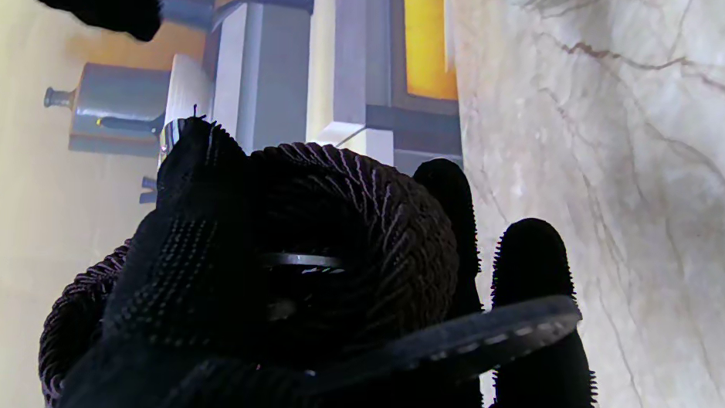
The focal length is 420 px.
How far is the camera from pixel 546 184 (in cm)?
32.4

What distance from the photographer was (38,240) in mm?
361

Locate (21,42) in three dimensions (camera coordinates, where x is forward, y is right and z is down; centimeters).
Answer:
(41.6, -35.5, -16.8)

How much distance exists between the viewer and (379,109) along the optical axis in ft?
1.604

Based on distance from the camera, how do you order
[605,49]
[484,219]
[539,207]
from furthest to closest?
[484,219] → [539,207] → [605,49]

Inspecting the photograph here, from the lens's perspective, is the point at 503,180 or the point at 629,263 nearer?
the point at 629,263

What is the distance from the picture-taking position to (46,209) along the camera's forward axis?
14.57 inches

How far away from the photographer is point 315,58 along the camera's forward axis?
19.10 inches

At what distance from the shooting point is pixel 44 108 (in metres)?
0.399

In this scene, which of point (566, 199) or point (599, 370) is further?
point (566, 199)

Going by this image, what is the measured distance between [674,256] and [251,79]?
402mm

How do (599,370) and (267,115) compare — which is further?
(267,115)

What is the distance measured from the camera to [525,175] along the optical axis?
0.354m

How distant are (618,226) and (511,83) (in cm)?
18.0

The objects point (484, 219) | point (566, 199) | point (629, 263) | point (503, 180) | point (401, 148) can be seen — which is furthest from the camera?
point (401, 148)

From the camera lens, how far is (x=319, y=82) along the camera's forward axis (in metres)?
0.477

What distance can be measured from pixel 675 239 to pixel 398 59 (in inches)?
14.66

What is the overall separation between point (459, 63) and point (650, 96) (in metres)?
0.313

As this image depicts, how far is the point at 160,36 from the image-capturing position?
453mm

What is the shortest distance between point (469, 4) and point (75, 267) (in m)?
0.485

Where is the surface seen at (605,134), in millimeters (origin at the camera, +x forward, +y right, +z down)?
(260, 142, -41)

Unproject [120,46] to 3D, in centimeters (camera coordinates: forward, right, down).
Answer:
(43.8, -25.9, -16.8)

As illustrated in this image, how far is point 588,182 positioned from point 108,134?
418mm
